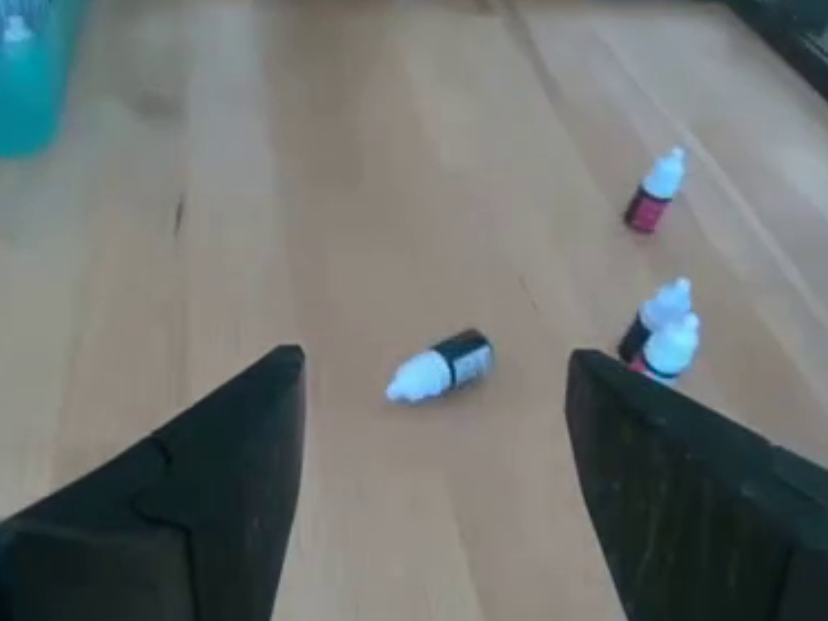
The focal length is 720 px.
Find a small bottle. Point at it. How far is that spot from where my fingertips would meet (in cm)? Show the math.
Where the fingertips would meet: pixel (434, 390), depth ≈ 10.9 cm
Small bottle: pixel (450, 363), depth ≈ 29.3 cm
Ahead = object depth - fingertip depth = 29.3 - 10.9 = 18.4 cm
Right of the fingertips ≈ 2.4 cm
Down from the fingertips ≈ 2.0 cm
Total distance = √(ahead² + right² + down²) = √(18.4² + 2.4² + 2.0²) = 18.7 cm
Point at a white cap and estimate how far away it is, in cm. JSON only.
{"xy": [664, 181], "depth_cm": 38.0}
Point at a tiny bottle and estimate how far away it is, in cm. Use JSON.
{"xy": [668, 306], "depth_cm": 30.4}
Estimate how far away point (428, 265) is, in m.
0.353
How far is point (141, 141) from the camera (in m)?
0.385
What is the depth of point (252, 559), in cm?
8.3
